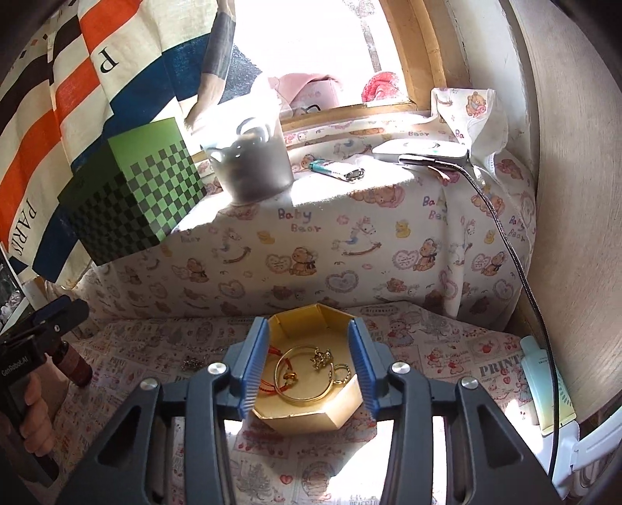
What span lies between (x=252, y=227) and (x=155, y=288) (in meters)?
0.204

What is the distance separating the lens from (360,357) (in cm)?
8.8

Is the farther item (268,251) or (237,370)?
(268,251)

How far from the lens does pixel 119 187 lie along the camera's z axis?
0.177 meters

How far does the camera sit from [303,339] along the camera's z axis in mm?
251

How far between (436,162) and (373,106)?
0.170 metres

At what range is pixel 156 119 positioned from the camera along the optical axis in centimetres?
21.0

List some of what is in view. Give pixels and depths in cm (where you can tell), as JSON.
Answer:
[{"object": "gold bangle", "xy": [301, 392]}, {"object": "ring", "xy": [341, 374]}, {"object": "red cord", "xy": [268, 375]}, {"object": "small gold charm", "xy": [321, 358], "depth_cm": 21.6}]

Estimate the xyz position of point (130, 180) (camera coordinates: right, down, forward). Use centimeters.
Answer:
(-18.1, -8.2, 17.9)

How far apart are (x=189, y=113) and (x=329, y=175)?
5.95 inches

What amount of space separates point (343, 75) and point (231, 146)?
0.282m

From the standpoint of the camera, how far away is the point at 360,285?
26.0 cm

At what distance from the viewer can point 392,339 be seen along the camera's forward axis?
224 millimetres

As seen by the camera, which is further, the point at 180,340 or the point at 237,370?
the point at 180,340

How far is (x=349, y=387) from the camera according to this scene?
0.150m

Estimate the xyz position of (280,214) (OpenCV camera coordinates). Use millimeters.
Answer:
(-26, -43, 210)

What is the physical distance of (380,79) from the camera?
1.117 feet

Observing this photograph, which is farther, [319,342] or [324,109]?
[324,109]
